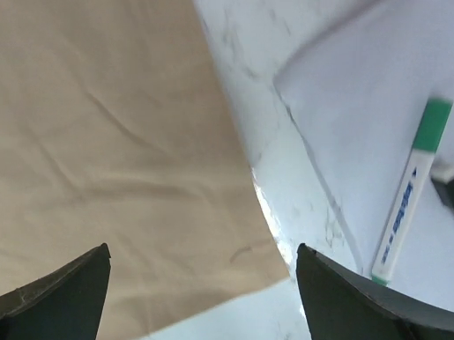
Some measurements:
(1) Work out how far the gripper fingertips are from the tan cloth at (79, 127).
[A] 7 in
[B] 4 in
[C] 3 in
Solution: [B]
